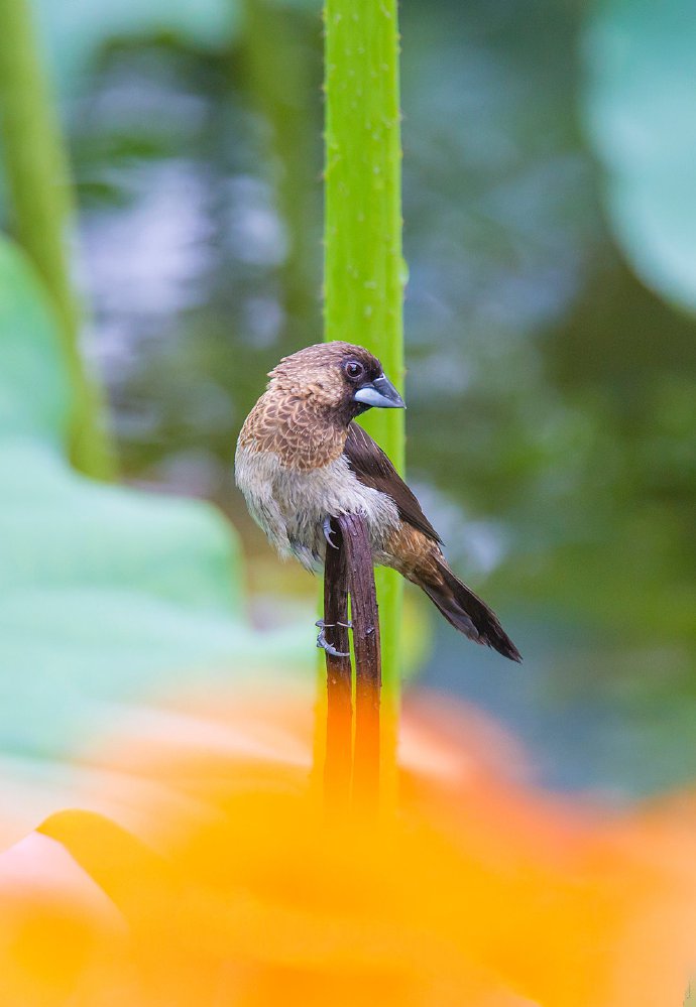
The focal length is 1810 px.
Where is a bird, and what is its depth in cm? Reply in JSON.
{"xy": [344, 480], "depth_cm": 43.4}
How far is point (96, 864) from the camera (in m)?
0.55
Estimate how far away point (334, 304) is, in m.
0.48
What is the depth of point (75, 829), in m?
0.59
